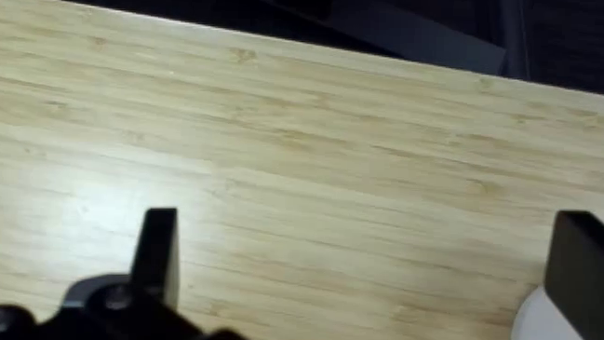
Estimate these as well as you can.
Which is the far one, the surface at <465, 189> or the surface at <558, 15>?
1) the surface at <465, 189>
2) the surface at <558, 15>
2
Camera distance of the surface at <28, 1>?
1) 32 cm
2) 57 cm
1
Report the depth value at the surface at <465, 102>.
1) 32 cm
2) 21 cm
3) 50 cm
1
Distance of the surface at <348, 65> relative to the surface at <558, 15>?
1) 91 cm
2) 159 cm
3) 30 cm
4) 52 cm
1
